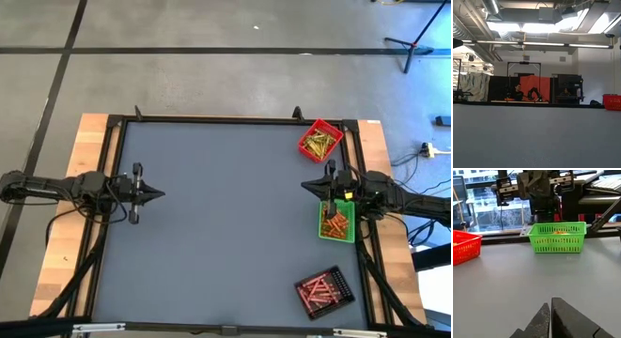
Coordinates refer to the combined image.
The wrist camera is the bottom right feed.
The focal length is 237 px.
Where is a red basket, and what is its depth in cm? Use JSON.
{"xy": [453, 247], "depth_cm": 61.0}
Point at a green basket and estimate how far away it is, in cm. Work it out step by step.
Position in the image: (557, 236)
Edge pixels: (529, 237), (584, 237)
Apparent span = 584 − 529 = 55 px
Physical span ≈ 14.2 cm
Distance = focal length × physical span ÷ apparent span = 237 × 14.2 ÷ 55 = 61.2 cm
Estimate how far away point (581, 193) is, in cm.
102.5
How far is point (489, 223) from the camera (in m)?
3.277
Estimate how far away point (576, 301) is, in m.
0.418
